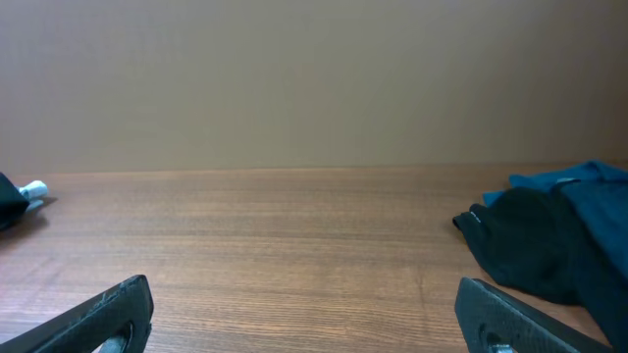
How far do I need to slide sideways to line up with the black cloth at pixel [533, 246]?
Should be 0.242 meters to the right.
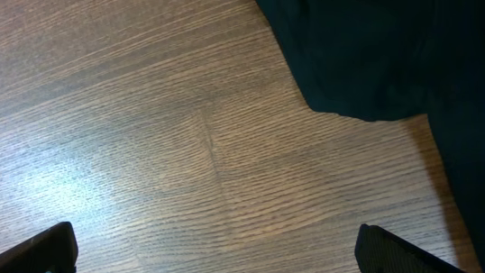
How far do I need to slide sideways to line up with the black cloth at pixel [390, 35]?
Should be 0.105 meters to the right.
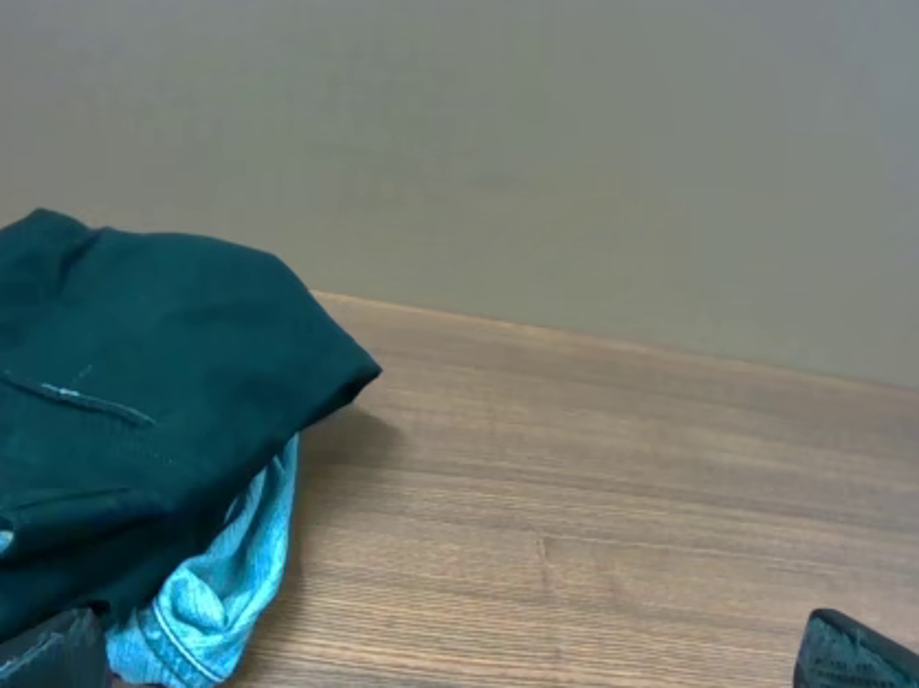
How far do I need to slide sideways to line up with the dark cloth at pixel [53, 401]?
Should be 0.184 meters to the left.
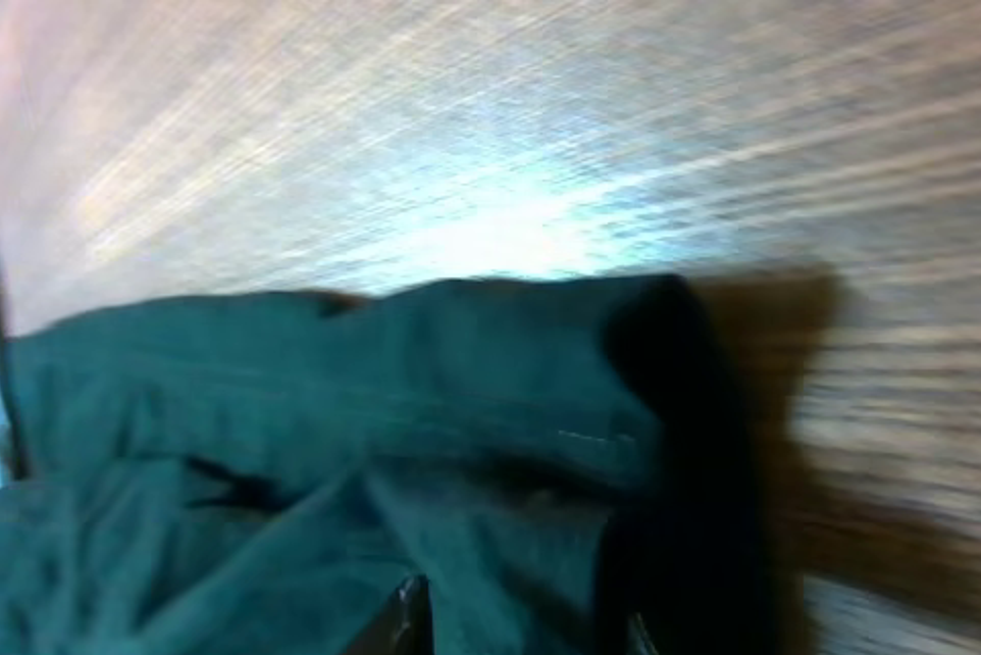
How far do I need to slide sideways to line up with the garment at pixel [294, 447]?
Should be 0.071 meters to the left.
